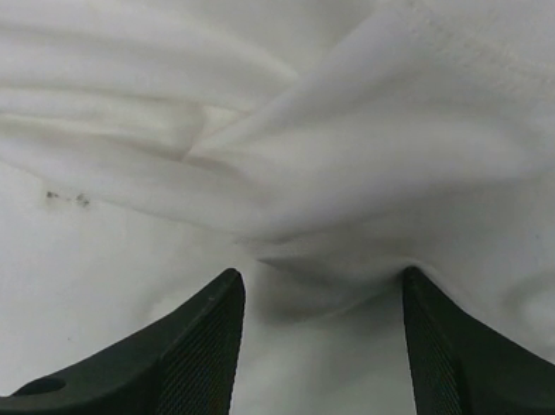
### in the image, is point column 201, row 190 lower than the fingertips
No.

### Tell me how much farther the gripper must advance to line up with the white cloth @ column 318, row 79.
Only counting the approach direction, the white cloth @ column 318, row 79 is forward of the fingertip plane by 3.3 cm.

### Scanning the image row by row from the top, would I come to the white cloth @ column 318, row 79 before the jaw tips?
Yes.

